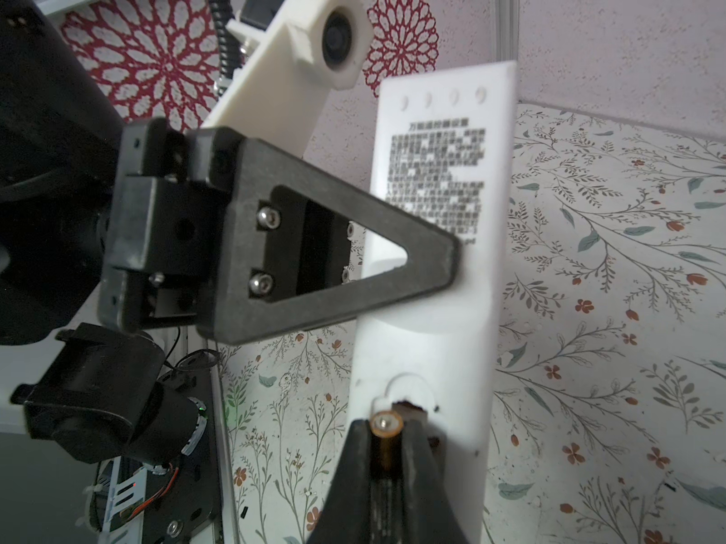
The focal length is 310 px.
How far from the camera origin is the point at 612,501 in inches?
7.98

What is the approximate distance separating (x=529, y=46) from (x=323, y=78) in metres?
0.675

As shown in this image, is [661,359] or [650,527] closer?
[650,527]

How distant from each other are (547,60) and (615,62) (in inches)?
5.23

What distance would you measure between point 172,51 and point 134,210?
1.570 feet

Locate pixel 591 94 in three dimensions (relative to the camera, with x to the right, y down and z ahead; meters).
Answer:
(0.427, -0.309, 0.524)

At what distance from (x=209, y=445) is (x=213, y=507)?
57mm

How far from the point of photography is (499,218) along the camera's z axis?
0.091m

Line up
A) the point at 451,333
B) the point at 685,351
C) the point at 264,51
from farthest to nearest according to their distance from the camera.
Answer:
the point at 685,351 → the point at 264,51 → the point at 451,333

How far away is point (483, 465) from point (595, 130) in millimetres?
586

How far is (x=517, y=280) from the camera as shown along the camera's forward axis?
0.341 m

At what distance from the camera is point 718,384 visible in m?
0.218

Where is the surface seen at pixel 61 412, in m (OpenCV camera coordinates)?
(-0.221, 0.097, 0.248)

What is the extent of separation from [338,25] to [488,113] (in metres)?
0.082

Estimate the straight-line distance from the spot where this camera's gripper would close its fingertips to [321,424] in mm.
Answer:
246

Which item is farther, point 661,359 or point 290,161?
point 661,359

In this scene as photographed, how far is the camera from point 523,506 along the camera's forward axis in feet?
0.718

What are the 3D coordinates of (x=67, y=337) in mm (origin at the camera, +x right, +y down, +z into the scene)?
(-239, 49, 270)

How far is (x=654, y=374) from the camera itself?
0.237 metres

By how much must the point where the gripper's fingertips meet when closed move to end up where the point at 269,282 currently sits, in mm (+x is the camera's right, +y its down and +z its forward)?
(-38, -45, 13)

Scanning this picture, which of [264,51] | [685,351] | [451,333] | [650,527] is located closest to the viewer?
[451,333]

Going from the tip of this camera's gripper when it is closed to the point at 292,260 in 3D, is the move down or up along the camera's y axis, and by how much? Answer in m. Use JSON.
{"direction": "up", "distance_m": 0.052}

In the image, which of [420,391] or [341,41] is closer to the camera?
[420,391]

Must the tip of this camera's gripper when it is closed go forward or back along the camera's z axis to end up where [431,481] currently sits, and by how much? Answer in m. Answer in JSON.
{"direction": "back", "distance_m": 0.027}

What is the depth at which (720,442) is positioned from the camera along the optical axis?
7.83 inches

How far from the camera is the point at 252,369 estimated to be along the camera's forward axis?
15.61 inches

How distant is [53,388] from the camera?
0.251m
